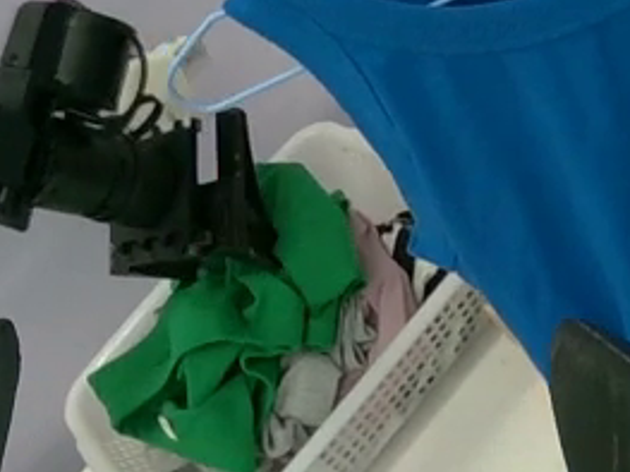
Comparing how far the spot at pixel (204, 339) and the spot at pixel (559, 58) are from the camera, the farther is the spot at pixel (204, 339).
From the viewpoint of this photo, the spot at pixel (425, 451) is 27.9 inches away.
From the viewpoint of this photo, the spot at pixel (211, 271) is 27.3 inches away.
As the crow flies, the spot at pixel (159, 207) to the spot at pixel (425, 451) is 10.8 inches.
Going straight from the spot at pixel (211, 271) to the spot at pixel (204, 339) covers 2.4 inches.
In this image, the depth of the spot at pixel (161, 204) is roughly 24.2 inches.
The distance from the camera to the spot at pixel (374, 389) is 25.2 inches.
